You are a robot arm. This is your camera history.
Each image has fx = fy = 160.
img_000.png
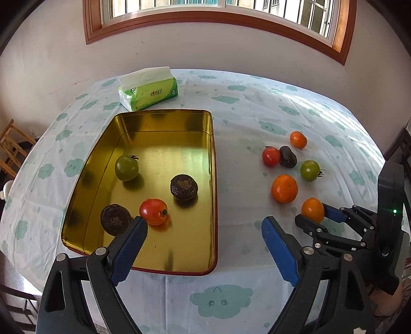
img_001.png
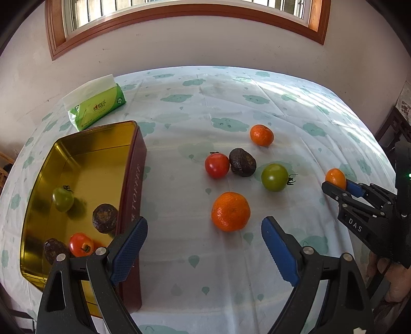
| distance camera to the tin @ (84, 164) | 213 millimetres. |
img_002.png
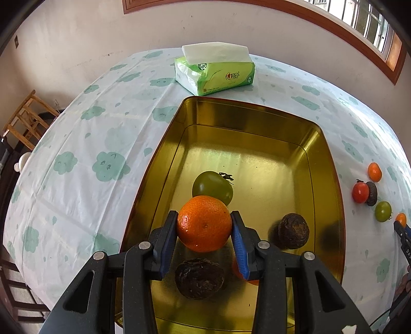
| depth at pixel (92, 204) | 153 millimetres. |
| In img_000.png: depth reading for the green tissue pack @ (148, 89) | 308 millimetres. |
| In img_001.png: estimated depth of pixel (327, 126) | 299 millimetres. |
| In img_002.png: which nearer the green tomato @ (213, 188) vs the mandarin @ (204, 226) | The mandarin. |
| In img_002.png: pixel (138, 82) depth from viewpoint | 295 millimetres. |
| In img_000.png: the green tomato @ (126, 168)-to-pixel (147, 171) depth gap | 33 millimetres. |
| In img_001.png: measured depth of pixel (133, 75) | 436 millimetres. |
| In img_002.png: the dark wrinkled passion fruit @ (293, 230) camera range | 120 millimetres. |
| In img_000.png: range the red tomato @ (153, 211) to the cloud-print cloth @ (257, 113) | 317 millimetres. |
